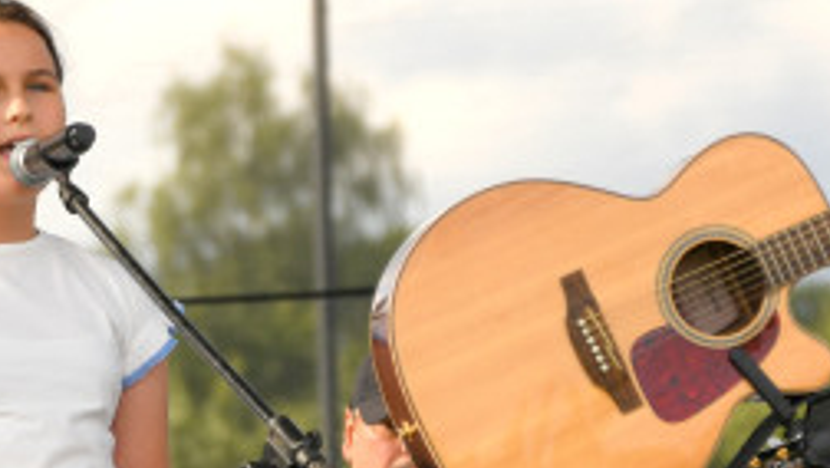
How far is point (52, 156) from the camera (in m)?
5.866
